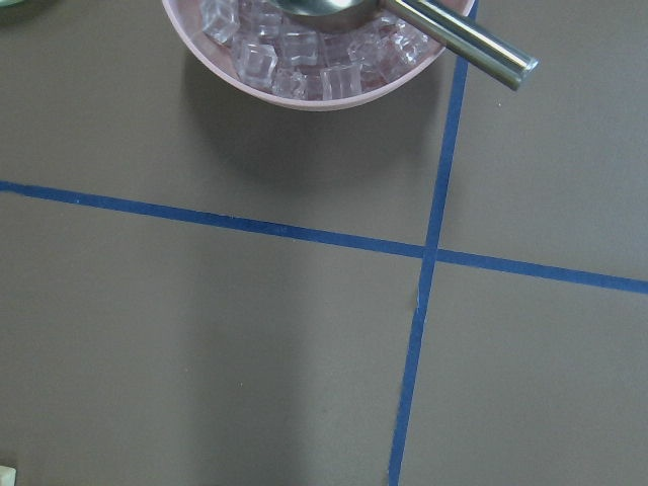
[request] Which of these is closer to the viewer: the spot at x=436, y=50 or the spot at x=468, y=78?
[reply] spot at x=436, y=50
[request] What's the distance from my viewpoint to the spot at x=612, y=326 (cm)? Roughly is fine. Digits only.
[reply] 37
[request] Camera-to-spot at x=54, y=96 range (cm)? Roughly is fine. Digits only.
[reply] 38
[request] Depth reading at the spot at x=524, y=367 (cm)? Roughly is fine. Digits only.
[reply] 37
